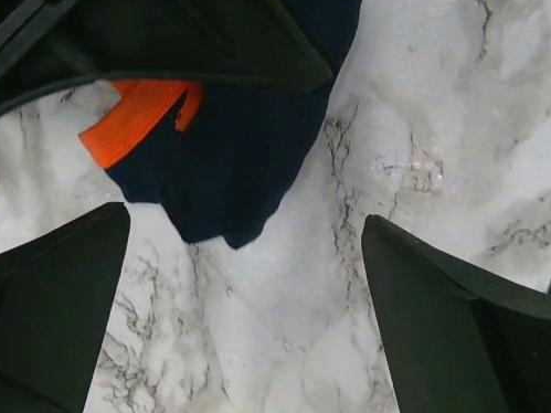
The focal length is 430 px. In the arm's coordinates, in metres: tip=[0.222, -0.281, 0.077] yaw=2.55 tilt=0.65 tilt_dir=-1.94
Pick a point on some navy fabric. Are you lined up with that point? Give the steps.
Navy fabric: at (221, 175)
Spot straight below the gripper: (252, 198)
Error right in the image ≈ -0.013 m
Error up in the image ≈ 0.010 m
Image right, in the arm's axes = (cos(yaw), sin(yaw)) = (cos(2.55), sin(2.55)) = (-0.830, 0.558)
Image up, in the arm's axes = (-sin(yaw), cos(yaw)) = (-0.558, -0.830)
Move = error right × image right + error up × image up = -0.013 × (-0.830, 0.558) + 0.010 × (-0.558, -0.830) = (0.005, -0.016) m
Goal = tip + move = (0.222, -0.281) + (0.005, -0.016) = (0.227, -0.297) m
Distance to move = √(0.005² + (-0.016)²) = 0.017 m
Lined up (within 0.02 m)? 0.017 < 0.02, so yes
